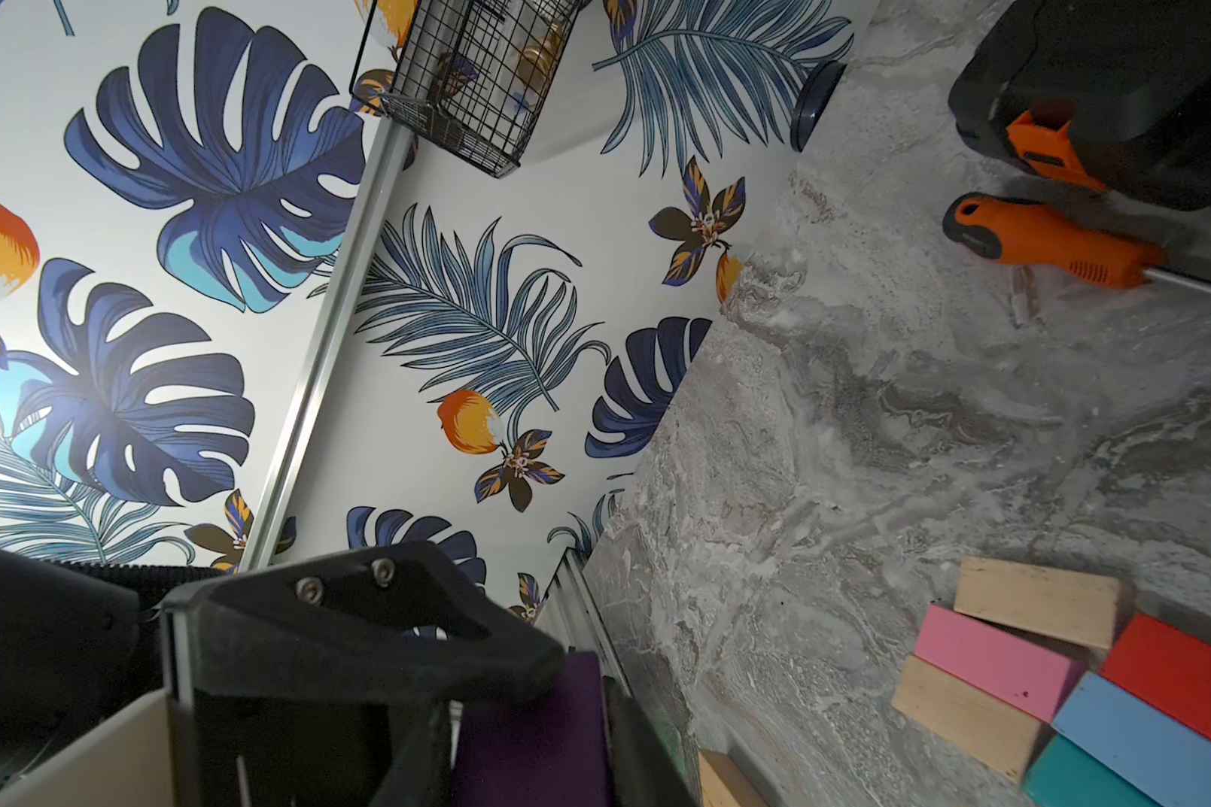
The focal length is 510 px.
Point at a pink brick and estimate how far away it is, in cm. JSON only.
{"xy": [978, 653], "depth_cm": 25.3}
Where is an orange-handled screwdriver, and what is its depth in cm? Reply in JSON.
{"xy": [1013, 230], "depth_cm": 28.7}
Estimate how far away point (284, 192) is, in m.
0.51
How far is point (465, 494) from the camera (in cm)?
67.3
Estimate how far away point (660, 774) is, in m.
0.07
